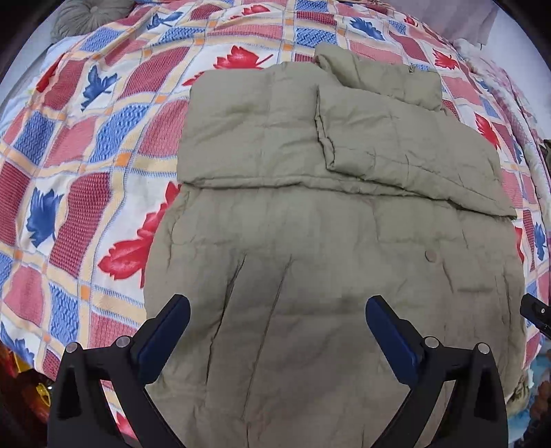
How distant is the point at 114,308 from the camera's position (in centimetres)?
17.4

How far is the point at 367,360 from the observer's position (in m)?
0.145

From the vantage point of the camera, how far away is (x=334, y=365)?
14.4cm

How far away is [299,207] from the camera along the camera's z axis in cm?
18.8

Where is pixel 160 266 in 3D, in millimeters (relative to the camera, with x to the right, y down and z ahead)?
(-99, 26, 160)

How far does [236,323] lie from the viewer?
0.510 feet

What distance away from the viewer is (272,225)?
7.16 inches

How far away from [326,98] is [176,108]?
200mm

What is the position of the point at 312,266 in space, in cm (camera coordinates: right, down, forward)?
(2.9, 2.5, 17.1)

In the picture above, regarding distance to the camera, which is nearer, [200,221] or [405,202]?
[200,221]

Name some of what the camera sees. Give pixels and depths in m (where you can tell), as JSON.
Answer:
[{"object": "large khaki quilted coat", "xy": [310, 241], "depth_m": 0.178}, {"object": "patchwork cover", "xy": [86, 155]}]

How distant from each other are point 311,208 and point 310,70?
8.82 inches

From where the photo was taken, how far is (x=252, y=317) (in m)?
0.158

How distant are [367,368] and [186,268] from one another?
0.174 m

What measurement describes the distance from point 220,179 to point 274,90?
130mm

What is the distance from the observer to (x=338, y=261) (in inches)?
6.80

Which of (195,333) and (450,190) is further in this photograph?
(450,190)

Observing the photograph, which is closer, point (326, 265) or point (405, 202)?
point (326, 265)
